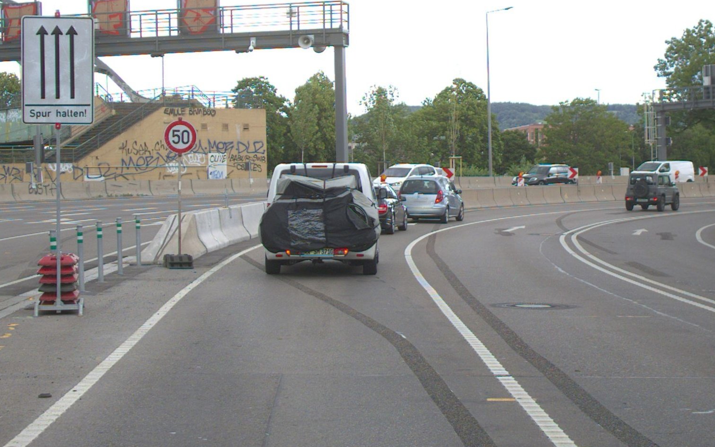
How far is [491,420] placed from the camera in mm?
11033

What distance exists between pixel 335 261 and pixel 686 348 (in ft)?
30.9

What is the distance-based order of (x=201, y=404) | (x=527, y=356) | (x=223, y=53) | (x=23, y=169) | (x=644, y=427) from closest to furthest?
(x=644, y=427)
(x=201, y=404)
(x=527, y=356)
(x=223, y=53)
(x=23, y=169)

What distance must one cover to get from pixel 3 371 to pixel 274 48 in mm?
44019

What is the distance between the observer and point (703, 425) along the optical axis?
10940 mm

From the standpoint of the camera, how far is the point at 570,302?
22124mm

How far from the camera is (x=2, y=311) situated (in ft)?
66.7

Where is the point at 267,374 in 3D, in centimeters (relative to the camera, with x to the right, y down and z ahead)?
(-75, 125, 1361)

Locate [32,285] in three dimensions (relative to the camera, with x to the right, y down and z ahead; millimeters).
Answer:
(-4980, 941, 24902)

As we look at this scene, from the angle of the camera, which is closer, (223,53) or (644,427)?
(644,427)

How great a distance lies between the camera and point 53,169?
79812mm

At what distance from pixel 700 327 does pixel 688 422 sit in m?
7.75

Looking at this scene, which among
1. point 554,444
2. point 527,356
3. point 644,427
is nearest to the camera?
point 554,444

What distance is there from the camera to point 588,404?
473 inches

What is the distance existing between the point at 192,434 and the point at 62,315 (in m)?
9.27

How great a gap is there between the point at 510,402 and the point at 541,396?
40 cm

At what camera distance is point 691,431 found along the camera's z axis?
1068cm

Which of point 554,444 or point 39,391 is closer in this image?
point 554,444

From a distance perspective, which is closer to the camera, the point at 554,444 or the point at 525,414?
the point at 554,444

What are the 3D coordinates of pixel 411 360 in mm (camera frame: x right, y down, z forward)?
(491, 1236, 14741)

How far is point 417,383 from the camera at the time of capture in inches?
513

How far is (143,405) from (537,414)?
2797 mm

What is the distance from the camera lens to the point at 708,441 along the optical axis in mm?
10219
